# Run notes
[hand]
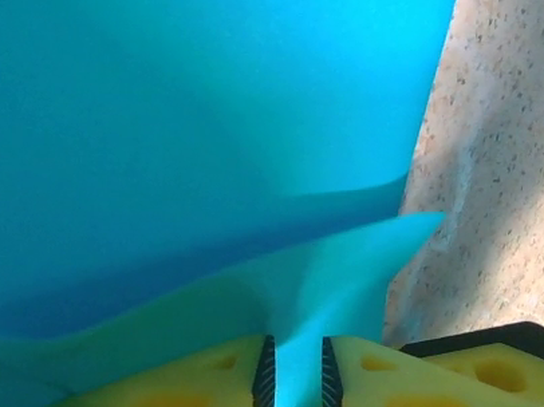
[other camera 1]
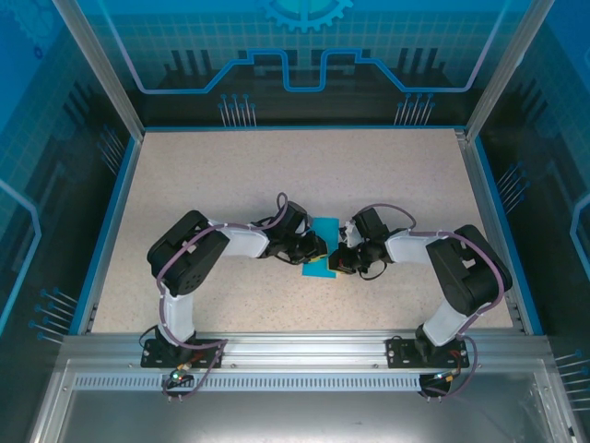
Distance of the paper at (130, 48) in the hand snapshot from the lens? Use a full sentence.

From the lens, the paper at (130, 48) in the hand snapshot is about 2.2 inches away.

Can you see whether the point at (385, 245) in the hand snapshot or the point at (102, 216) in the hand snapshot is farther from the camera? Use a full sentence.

Measured from the camera, the farther of the point at (385, 245) in the hand snapshot and the point at (102, 216) in the hand snapshot is the point at (385, 245) in the hand snapshot.

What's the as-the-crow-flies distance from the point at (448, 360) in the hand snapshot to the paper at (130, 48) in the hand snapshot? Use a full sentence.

The Euclidean distance from the point at (448, 360) in the hand snapshot to the paper at (130, 48) in the hand snapshot measures 4.1 inches.

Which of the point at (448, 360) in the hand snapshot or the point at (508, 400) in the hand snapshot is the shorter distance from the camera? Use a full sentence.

Between the point at (448, 360) in the hand snapshot and the point at (508, 400) in the hand snapshot, the one more in the foreground is the point at (508, 400) in the hand snapshot.

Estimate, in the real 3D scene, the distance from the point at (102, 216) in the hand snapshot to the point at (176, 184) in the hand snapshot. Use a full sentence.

Going straight from the point at (102, 216) in the hand snapshot to the point at (176, 184) in the hand snapshot covers 0.4 inches.

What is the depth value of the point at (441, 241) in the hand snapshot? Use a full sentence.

Relative to the camera, the point at (441, 241) in the hand snapshot sits at a depth of 5.6 inches.

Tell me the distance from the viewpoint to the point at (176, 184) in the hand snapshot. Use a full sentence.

The point at (176, 184) in the hand snapshot is at a depth of 2.7 inches.

